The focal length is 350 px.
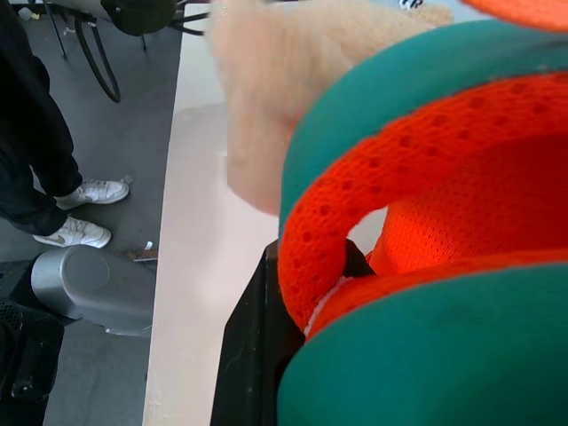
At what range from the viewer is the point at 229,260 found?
0.295 metres

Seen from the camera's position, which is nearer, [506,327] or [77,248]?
[506,327]

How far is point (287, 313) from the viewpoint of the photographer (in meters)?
0.063

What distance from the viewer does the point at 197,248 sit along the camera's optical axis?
301 mm

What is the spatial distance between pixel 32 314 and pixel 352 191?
1.209ft

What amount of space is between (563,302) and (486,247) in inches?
1.63

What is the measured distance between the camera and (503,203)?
7.9 cm

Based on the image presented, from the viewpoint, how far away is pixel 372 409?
0.171 feet

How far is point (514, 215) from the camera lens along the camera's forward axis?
3.13 inches

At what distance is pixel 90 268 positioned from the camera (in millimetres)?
401

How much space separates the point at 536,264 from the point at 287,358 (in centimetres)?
4.1

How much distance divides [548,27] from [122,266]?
18.53 inches

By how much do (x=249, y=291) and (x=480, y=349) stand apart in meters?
0.041

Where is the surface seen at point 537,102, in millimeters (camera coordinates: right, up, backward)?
(36, 16, -49)

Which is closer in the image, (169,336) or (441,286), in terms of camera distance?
(441,286)

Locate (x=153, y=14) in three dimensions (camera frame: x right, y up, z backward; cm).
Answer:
(-10.8, 17.2, -30.0)

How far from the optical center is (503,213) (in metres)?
0.080

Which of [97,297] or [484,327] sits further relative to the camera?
[97,297]

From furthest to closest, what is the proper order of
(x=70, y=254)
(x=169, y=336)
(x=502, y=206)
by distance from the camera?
(x=70, y=254), (x=169, y=336), (x=502, y=206)

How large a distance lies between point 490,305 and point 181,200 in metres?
0.306

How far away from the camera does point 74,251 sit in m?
0.390

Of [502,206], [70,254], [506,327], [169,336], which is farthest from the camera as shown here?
[70,254]

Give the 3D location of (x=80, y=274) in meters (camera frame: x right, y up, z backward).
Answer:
(-0.222, -0.069, -0.388)
